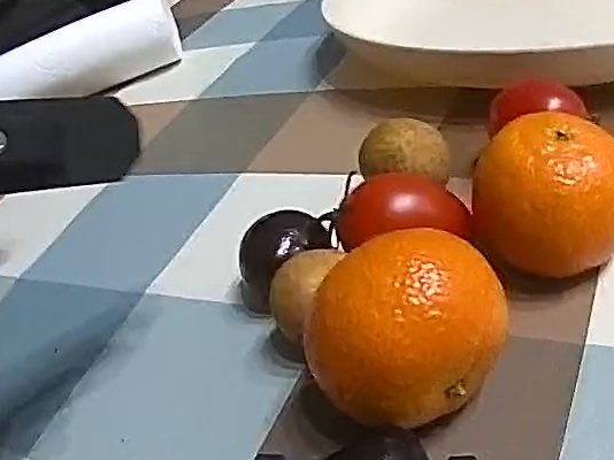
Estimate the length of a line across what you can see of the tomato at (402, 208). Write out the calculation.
Physical span ≈ 3.1 cm
Edges: (336, 214), (463, 204)
Apparent span = √((463 − 336)² + (214 − 204)²) = 127 px
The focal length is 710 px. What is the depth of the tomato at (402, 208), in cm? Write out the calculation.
Depth = focal length × physical span / apparent span = 710 × 3.1 / 127 = 17.3 cm
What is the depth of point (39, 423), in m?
0.18
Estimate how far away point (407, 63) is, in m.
0.24
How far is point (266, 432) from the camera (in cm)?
15.9
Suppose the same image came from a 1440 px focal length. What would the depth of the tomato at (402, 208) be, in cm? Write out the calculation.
Depth = focal length × physical span / apparent span = 1440 × 3.1 / 127 = 35.1 cm
